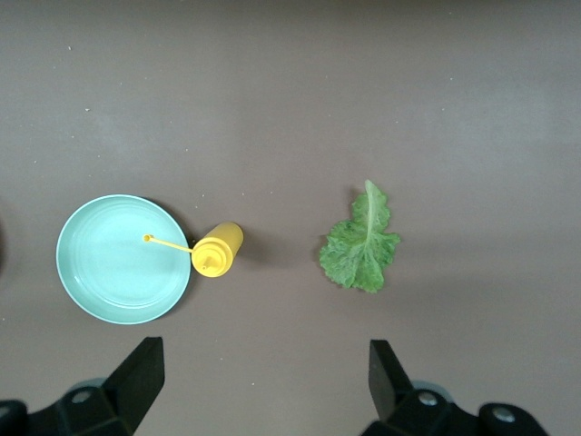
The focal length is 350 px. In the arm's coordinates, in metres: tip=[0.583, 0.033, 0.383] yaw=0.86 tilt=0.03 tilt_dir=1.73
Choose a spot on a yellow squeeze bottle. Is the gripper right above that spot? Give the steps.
Yellow squeeze bottle: at (216, 250)
Spot straight below the gripper: (279, 234)
Error right in the image: about -0.069 m
Error up in the image: about 0.004 m
Image right, in the arm's axes = (cos(yaw), sin(yaw)) = (cos(0.86), sin(0.86)) = (0.652, 0.758)
Image up, in the arm's axes = (-sin(yaw), cos(yaw)) = (-0.758, 0.652)
Move = error right * image right + error up * image up = -0.069 * (0.652, 0.758) + 0.004 * (-0.758, 0.652) = (-0.048, -0.050) m
Target = tip + move = (0.583, 0.033) + (-0.048, -0.050) = (0.535, -0.017) m
Distance to move = sqrt((-0.048)^2 + (-0.050)^2) = 0.069 m
Lined up (within 0.02 m)? 0.069 >= 0.02, so no
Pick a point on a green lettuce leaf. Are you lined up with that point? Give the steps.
Green lettuce leaf: at (362, 243)
Spot straight below the gripper: (279, 234)
Error right in the image: about 0.125 m
Error up in the image: about -0.014 m
Image right, in the arm's axes = (cos(yaw), sin(yaw)) = (cos(0.86), sin(0.86)) = (0.652, 0.758)
Image up, in the arm's axes = (-sin(yaw), cos(yaw)) = (-0.758, 0.652)
Move = error right * image right + error up * image up = 0.125 * (0.652, 0.758) + (-0.014) * (-0.758, 0.652) = (0.092, 0.086) m
Target = tip + move = (0.583, 0.033) + (0.092, 0.086) = (0.675, 0.119) m
Distance to move = sqrt(0.092^2 + 0.086^2) = 0.126 m
Lined up (within 0.02 m)? 0.126 >= 0.02, so no
